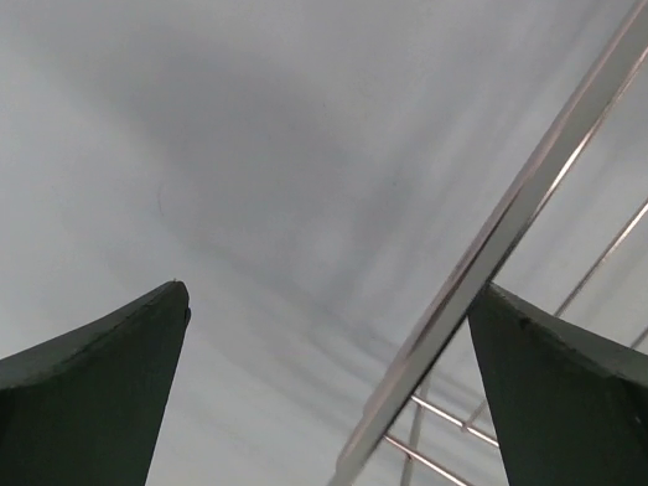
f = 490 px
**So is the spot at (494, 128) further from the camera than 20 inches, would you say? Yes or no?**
No.

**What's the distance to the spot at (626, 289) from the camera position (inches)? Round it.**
7 inches.

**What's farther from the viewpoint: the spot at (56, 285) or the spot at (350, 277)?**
The spot at (56, 285).

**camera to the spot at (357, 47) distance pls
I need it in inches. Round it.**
7 inches.

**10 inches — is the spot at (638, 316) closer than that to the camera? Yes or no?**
Yes.

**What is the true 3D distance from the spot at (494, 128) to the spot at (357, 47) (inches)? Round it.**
2 inches.

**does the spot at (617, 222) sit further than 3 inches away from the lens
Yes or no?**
Yes.

